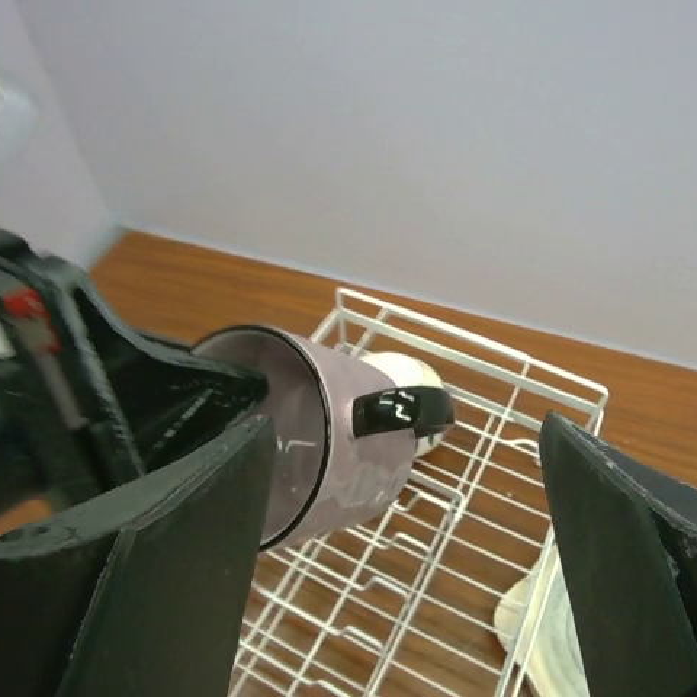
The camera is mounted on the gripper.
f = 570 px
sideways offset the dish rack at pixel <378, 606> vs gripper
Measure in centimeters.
2.6 centimeters to the left
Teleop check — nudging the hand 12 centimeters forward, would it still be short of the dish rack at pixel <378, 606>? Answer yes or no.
no
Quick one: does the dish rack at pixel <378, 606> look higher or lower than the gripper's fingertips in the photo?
lower
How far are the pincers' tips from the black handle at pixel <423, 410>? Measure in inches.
approx. 2.3 inches
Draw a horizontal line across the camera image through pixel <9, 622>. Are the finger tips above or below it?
above
